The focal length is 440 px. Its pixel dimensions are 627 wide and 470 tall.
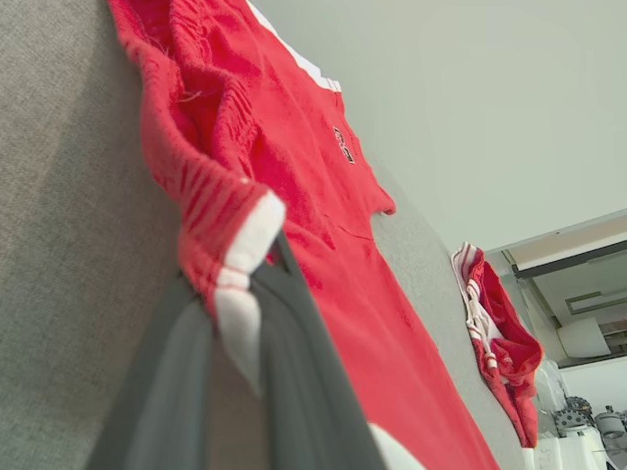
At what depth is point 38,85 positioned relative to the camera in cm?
13.9

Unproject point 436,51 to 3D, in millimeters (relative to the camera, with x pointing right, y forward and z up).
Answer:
(212, 783, 317)

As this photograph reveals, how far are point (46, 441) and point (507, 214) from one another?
116.5 centimetres

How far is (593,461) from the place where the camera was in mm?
2101

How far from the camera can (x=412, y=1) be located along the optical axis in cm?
70.7

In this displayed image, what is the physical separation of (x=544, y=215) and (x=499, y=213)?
108 mm

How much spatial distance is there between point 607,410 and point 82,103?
14.678 feet

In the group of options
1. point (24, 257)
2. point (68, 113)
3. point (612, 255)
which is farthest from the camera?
point (612, 255)

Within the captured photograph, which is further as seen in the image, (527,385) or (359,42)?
(359,42)

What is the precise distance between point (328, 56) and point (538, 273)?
453.4 centimetres

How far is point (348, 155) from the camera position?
35.9 centimetres

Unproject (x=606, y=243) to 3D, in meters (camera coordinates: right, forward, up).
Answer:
(2.616, 4.522, -0.056)

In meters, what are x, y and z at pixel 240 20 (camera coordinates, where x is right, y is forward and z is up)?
(-0.036, 0.214, 0.111)

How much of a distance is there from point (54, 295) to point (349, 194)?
0.762 ft

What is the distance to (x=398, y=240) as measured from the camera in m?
0.43

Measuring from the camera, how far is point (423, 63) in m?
0.80

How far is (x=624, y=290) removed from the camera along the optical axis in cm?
499.3

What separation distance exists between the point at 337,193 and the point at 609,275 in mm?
5331

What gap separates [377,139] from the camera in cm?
92.9

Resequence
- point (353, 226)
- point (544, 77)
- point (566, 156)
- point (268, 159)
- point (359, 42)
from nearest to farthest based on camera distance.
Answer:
1. point (268, 159)
2. point (353, 226)
3. point (359, 42)
4. point (544, 77)
5. point (566, 156)

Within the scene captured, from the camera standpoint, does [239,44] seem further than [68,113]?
Yes

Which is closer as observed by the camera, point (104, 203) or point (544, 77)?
point (104, 203)

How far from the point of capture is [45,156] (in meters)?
0.14
